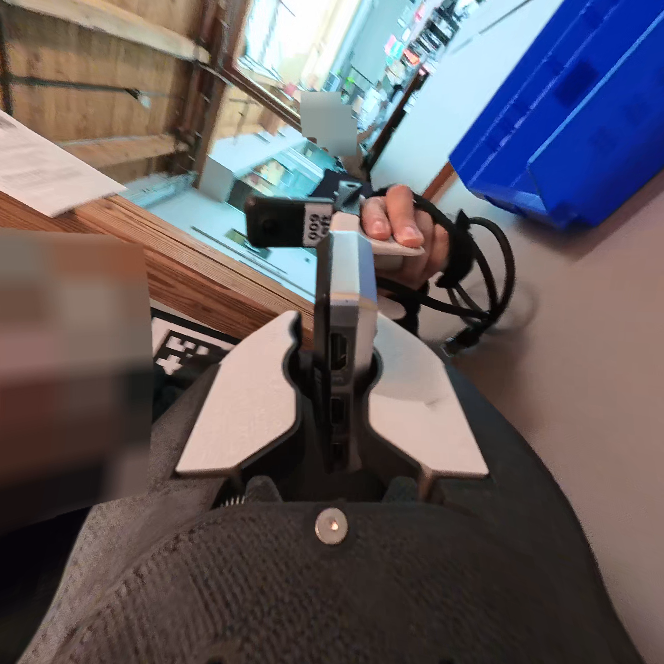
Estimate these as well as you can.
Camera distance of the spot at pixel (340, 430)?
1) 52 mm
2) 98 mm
2) 98 mm

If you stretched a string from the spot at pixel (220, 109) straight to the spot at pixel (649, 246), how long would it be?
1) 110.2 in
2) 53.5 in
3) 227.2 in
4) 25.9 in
3) 227.2 in

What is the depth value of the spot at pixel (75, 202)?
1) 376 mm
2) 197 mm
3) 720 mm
3) 720 mm

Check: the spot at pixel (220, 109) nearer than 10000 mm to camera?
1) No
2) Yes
2) Yes

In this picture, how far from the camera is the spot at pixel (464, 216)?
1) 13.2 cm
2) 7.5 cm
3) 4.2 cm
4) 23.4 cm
4) 23.4 cm

